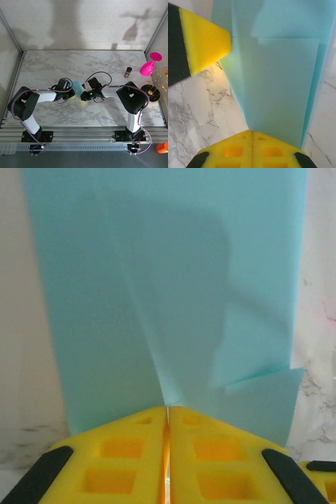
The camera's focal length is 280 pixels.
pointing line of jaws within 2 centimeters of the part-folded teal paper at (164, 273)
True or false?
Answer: False.
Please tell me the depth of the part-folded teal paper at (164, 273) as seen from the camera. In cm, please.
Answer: 8
